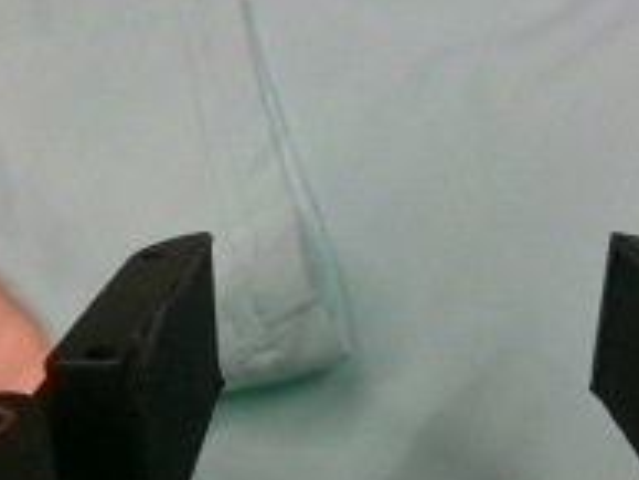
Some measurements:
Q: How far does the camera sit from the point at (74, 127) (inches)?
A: 7.8 inches or so.
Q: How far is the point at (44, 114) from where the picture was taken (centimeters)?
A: Roughly 20.1 centimeters from the viewpoint.
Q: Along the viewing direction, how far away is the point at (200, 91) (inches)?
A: Around 7.9 inches.
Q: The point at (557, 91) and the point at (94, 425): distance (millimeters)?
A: Somewhere around 159 millimeters.
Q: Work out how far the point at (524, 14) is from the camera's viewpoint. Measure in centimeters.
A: I'd say 20.7 centimeters.
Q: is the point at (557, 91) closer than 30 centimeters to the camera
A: yes
